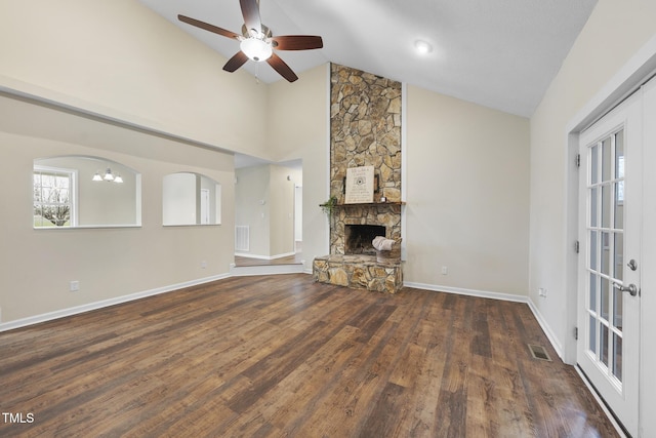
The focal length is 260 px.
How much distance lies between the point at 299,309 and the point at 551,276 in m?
2.85

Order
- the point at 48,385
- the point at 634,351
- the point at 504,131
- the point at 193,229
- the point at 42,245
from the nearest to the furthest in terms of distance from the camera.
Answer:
the point at 634,351, the point at 48,385, the point at 42,245, the point at 504,131, the point at 193,229

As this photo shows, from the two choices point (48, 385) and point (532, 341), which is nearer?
point (48, 385)

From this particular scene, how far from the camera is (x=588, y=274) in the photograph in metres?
2.00

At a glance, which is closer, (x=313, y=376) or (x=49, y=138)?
(x=313, y=376)

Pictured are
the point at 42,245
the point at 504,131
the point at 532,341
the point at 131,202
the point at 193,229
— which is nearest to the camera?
the point at 532,341

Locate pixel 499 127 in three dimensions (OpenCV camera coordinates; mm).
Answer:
(2580, -1371, 3896)

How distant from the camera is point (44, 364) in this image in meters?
2.17

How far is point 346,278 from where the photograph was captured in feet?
14.9

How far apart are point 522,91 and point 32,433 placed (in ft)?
16.7

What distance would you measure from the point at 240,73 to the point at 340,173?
3016 mm

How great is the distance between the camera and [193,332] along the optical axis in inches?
110

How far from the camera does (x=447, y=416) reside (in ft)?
5.28

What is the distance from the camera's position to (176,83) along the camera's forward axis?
442 centimetres

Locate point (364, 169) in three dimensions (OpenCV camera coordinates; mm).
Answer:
(694, -938, 4945)

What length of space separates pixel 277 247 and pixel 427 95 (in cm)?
469

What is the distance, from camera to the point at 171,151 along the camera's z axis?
4363 mm

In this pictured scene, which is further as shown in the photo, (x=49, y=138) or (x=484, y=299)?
(x=484, y=299)

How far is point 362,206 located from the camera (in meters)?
5.07

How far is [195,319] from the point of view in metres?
3.16

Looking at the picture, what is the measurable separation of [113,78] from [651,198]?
18.1 feet

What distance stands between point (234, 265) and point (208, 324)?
8.21ft

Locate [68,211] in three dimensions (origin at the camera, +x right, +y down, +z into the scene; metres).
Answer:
(-6.15, -0.17, 6.14)
